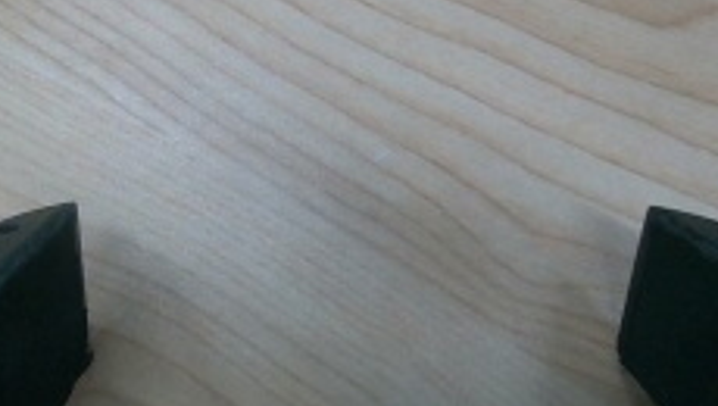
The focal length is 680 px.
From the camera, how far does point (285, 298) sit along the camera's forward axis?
0.102 metres

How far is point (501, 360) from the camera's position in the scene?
0.331 feet

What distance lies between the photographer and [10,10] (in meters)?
0.126

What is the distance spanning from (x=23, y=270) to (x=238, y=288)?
0.125 ft

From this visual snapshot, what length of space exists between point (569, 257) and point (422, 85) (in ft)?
0.129

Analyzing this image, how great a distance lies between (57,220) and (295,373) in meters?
0.040

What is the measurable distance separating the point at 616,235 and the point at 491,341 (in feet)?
0.093

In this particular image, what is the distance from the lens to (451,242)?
0.109 m

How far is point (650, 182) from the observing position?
118 millimetres

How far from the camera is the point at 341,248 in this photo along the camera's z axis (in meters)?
0.107

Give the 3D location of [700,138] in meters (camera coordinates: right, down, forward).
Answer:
(0.058, -0.011, 0.124)

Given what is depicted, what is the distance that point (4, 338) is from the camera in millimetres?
65

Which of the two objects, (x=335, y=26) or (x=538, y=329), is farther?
(x=335, y=26)

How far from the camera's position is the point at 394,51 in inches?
5.03

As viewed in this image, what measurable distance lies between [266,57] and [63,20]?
4.0 centimetres

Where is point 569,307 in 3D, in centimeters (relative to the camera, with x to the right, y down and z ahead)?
(3.1, 1.6, 10.6)

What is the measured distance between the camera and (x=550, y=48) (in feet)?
0.430

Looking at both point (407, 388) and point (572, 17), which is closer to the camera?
point (407, 388)

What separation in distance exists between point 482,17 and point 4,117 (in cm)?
9.0

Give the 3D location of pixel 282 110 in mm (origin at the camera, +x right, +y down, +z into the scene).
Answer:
(-14, -16, 119)

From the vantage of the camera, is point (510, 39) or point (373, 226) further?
point (510, 39)
